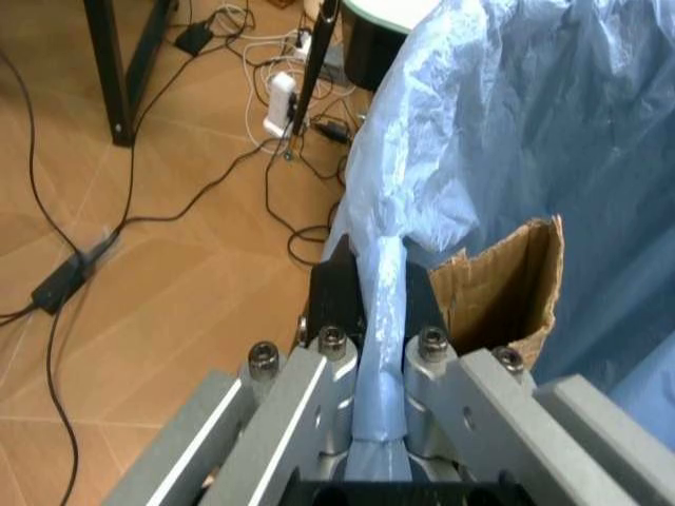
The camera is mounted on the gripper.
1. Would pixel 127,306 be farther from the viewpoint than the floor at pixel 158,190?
no
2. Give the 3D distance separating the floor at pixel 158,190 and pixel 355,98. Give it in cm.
90.9 centimetres
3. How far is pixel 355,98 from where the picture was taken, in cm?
156.1 centimetres
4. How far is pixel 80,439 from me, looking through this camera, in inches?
27.5 inches
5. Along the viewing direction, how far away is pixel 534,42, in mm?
141 millimetres
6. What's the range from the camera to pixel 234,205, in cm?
108.8 centimetres
